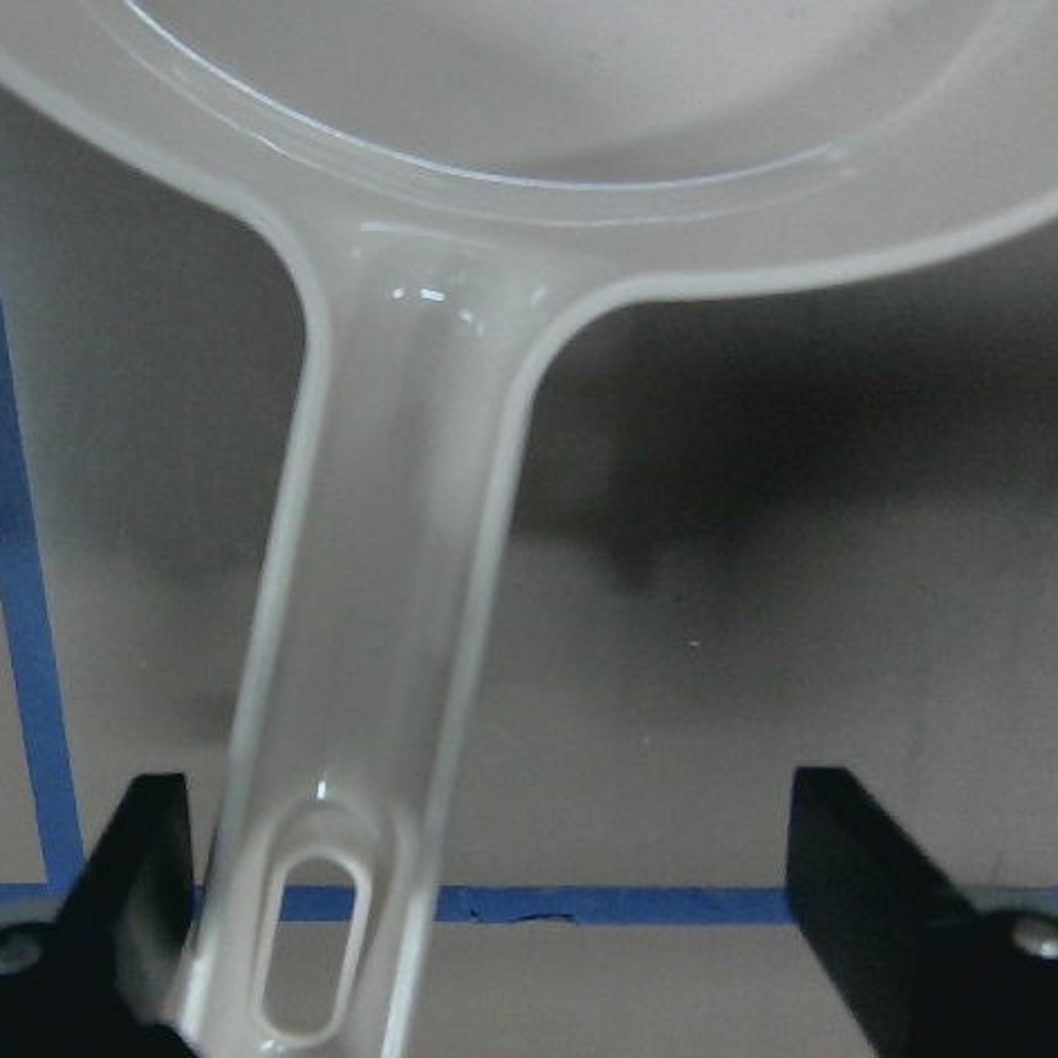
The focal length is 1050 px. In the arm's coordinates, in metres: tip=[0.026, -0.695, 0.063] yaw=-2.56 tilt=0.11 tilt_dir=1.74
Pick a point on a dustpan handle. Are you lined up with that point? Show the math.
Dustpan handle: at (355, 675)
Spot straight below the gripper: (490, 632)
Offset right in the picture ≈ -0.021 m
Offset up in the picture ≈ 0.013 m, ignoring height (the point only appears below the landing spot because of the viewpoint)
Picture right, in the arm's axes = (cos(yaw), sin(yaw)) = (cos(-2.56), sin(-2.56)) = (-0.836, -0.549)
Picture up, in the arm's axes = (-sin(yaw), cos(yaw)) = (0.549, -0.836)
Move = offset right × picture right + offset up × picture up = -0.021 × (-0.836, -0.549) + 0.013 × (0.549, -0.836) = (0.025, 0.001) m
Goal = tip + move = (0.026, -0.695) + (0.025, 0.001) = (0.051, -0.694) m
Length of the move = √(0.025² + 0.001²) = 0.025 m
Lined up (within 0.02 m)? 0.025 ≥ 0.02, so no
